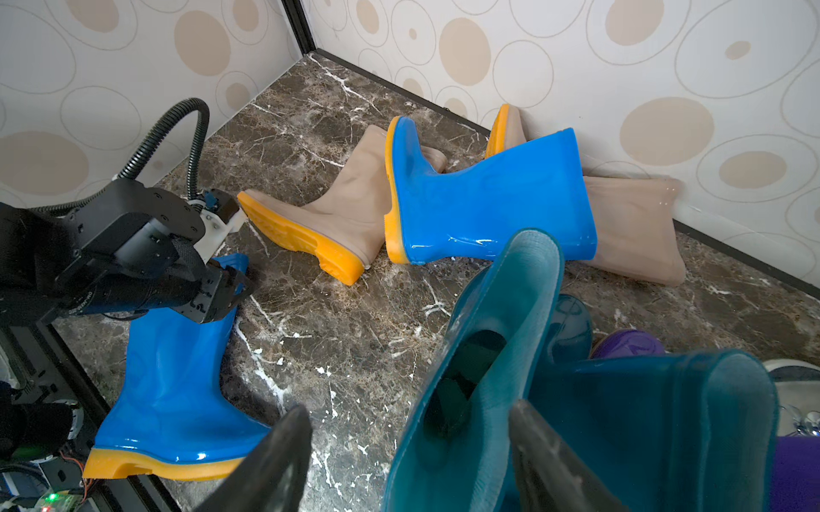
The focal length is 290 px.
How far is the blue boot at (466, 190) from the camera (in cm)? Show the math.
True span: about 26.0 cm
Endpoints: (391, 190), (585, 191)
Span in pixels = sqrt((585 - 391)^2 + (191 - 190)^2) = 194 px
Distance from the camera = focal length * true span / span in pixels = 290 * 26.0 / 194 = 38.9 cm
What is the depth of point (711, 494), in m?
0.128
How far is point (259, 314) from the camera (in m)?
0.449
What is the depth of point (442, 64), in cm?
55.5
